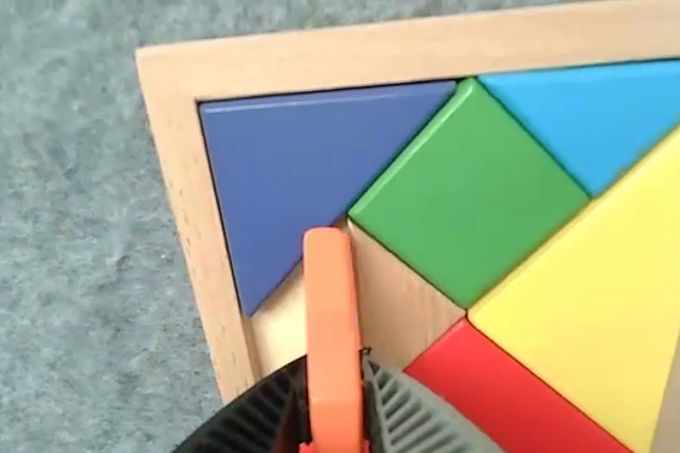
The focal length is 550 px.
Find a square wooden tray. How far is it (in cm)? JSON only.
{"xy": [179, 208], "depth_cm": 11.4}
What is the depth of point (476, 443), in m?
0.094
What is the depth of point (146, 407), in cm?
15.1
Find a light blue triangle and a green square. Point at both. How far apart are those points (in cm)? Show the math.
Light blue triangle: at (594, 109), depth ≈ 10.2 cm
Green square: at (468, 193), depth ≈ 11.0 cm
Gap in the image plane ≈ 2.6 cm
Depth gap = 11.0 − 10.2 = 0.8 cm
Distance = √(gap in the image plane² + depth gap²) = √(2.6² + 0.8²) = 2.7 cm
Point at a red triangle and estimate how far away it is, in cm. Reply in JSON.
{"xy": [516, 401], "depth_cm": 13.6}
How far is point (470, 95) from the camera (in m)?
0.101
